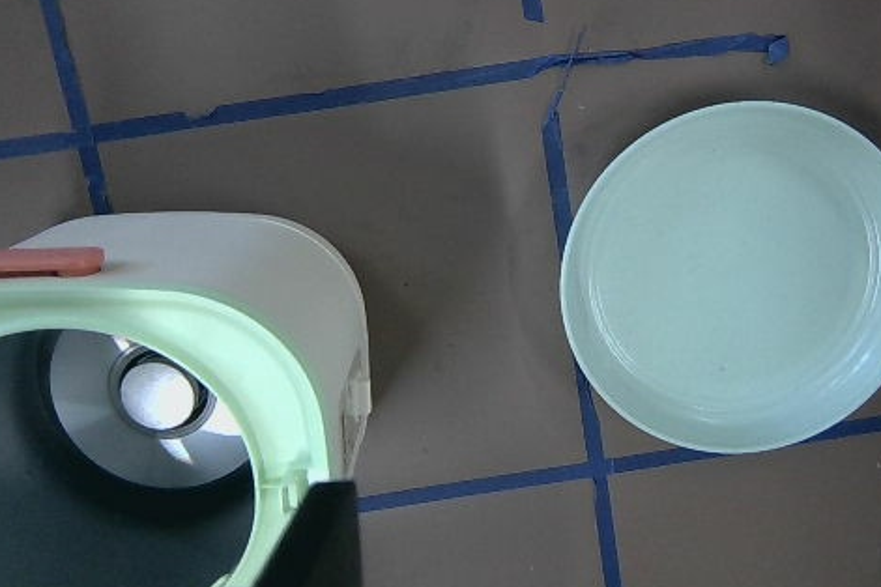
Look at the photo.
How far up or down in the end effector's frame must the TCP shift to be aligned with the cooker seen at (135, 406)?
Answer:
75 mm down
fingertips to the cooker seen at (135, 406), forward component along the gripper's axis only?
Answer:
Approx. 256 mm
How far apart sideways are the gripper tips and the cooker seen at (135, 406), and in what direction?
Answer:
216 mm to the left
